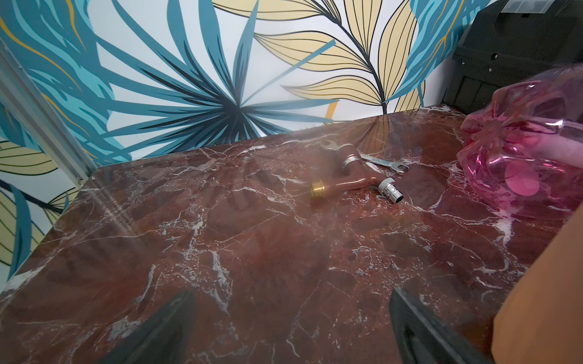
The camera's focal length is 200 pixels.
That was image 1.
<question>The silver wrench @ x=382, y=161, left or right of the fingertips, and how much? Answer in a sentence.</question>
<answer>The side-to-side move that centers the gripper on the silver wrench @ x=382, y=161 is 149 mm to the right.</answer>
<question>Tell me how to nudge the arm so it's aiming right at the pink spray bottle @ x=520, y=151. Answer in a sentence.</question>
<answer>For the TCP to aim directly at the pink spray bottle @ x=520, y=151, the required in-plane correction is 228 mm to the right and 21 mm up.</answer>
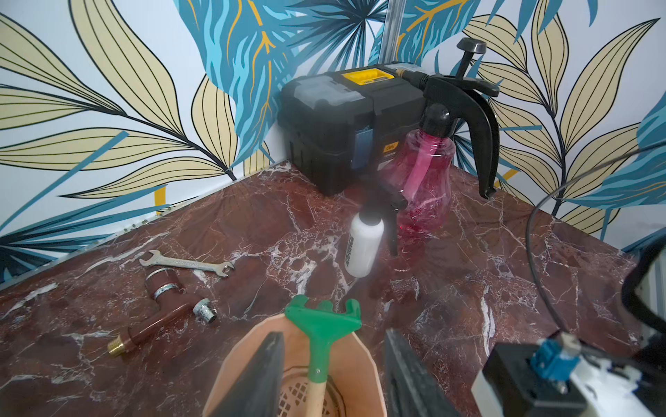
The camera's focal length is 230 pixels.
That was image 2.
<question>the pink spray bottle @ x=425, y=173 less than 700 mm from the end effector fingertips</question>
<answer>yes</answer>
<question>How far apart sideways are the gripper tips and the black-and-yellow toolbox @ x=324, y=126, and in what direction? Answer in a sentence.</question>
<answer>Relative to the jaws, the side-to-side position of the black-and-yellow toolbox @ x=324, y=126 is 14 mm to the left.</answer>
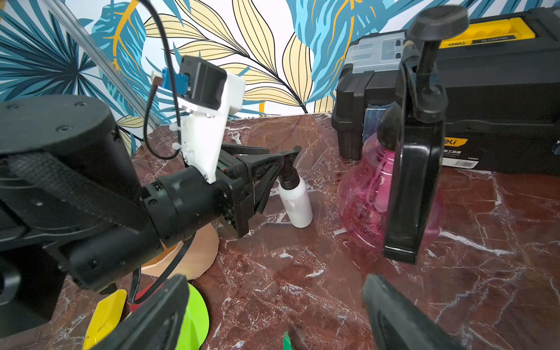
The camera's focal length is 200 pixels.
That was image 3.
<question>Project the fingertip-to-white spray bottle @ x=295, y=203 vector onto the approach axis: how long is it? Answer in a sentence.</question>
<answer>Along the tool axis, the white spray bottle @ x=295, y=203 sits beyond the tool tip by 210 mm.</answer>
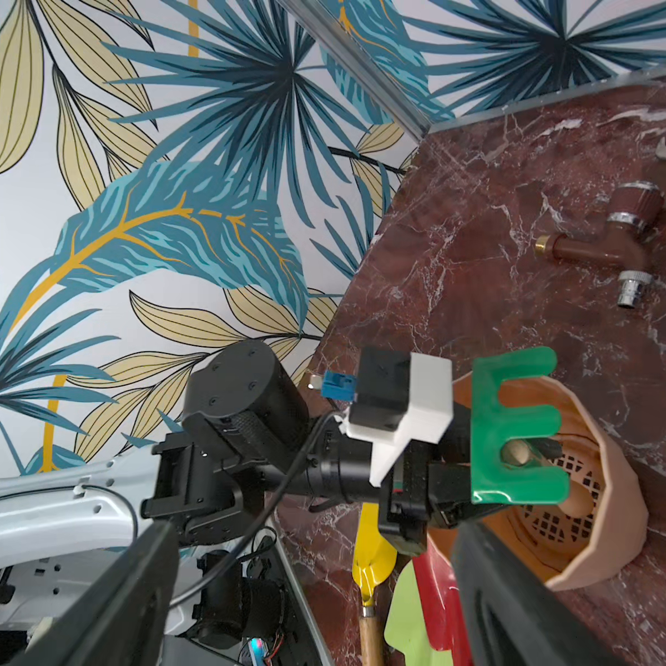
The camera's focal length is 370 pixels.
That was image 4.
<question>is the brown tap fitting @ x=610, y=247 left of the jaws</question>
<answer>no</answer>
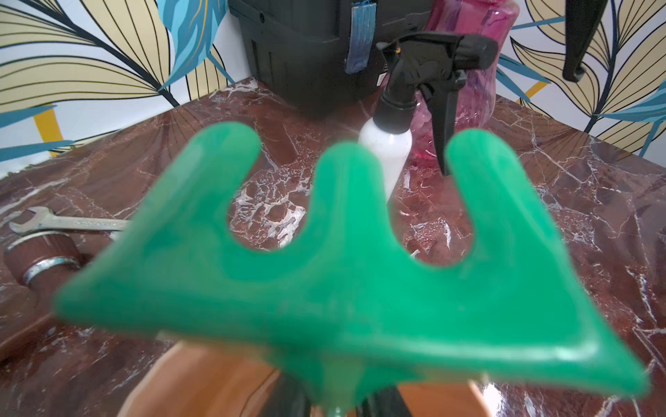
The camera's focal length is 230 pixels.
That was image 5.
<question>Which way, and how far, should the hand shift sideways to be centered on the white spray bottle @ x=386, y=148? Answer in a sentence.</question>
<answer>To be in line with the white spray bottle @ x=386, y=148, the fingertips should slide 46 mm to the right.</answer>
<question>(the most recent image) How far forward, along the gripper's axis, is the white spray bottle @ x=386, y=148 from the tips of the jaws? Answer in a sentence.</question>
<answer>Looking down the gripper's axis, the fingertips are behind the white spray bottle @ x=386, y=148 by 133 mm.</answer>
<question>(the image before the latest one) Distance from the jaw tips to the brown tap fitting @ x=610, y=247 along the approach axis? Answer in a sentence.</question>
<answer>Projected onto the approach axis, the distance from the fingertips to the brown tap fitting @ x=610, y=247 comes to 281 mm.</answer>
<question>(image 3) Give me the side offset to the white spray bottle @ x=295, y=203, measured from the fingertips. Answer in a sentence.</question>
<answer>The arm's lateral step to align the jaws with the white spray bottle @ x=295, y=203 is 32 mm to the right.</answer>
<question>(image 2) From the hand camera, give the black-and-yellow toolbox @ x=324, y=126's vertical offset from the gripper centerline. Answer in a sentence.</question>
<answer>In the wrist camera image, the vertical offset of the black-and-yellow toolbox @ x=324, y=126 from the gripper's pointing line is 20 mm up.</answer>
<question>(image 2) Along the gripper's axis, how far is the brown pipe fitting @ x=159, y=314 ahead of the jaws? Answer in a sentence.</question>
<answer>The approach depth from the fingertips to the brown pipe fitting @ x=159, y=314 is about 153 mm.</answer>
